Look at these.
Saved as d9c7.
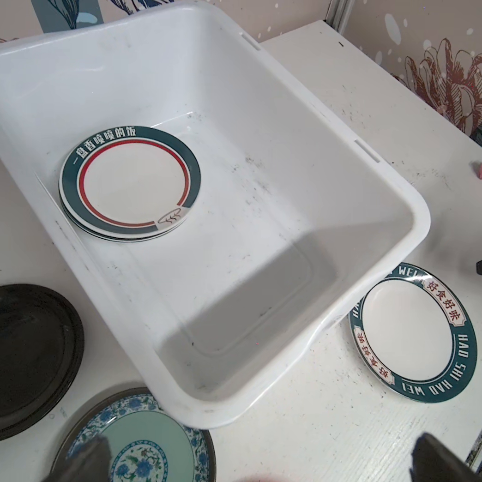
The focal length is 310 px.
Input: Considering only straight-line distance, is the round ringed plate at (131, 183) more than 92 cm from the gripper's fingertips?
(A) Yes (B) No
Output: B
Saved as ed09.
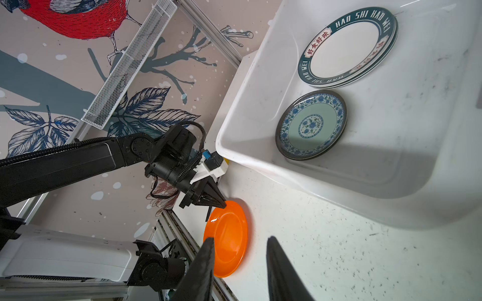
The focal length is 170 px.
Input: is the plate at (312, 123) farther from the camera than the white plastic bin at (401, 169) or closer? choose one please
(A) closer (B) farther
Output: B
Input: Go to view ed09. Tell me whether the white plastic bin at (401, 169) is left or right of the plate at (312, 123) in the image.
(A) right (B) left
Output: A
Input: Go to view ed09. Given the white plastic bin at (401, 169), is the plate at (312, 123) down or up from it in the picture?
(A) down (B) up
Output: B
